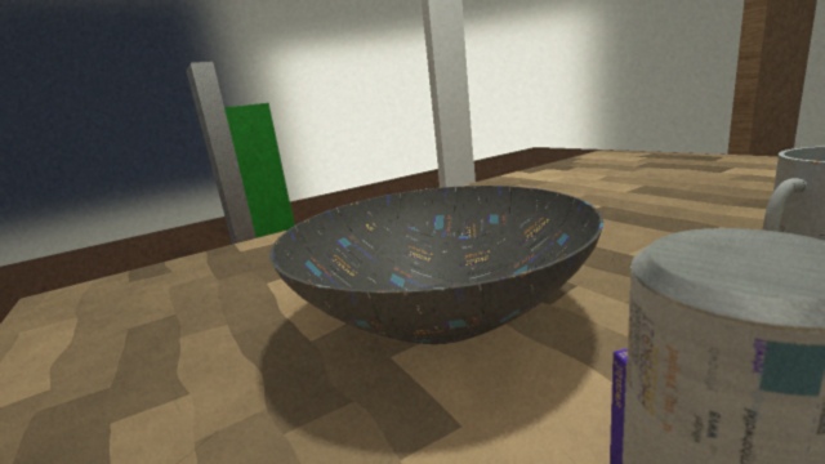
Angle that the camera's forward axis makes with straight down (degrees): 72 deg
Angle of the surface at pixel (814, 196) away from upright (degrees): 0 deg
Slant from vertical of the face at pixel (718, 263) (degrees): 90 deg
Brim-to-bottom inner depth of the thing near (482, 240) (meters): 0.081 m
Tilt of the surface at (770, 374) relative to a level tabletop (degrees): 90 deg
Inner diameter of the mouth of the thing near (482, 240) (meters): 0.251 m
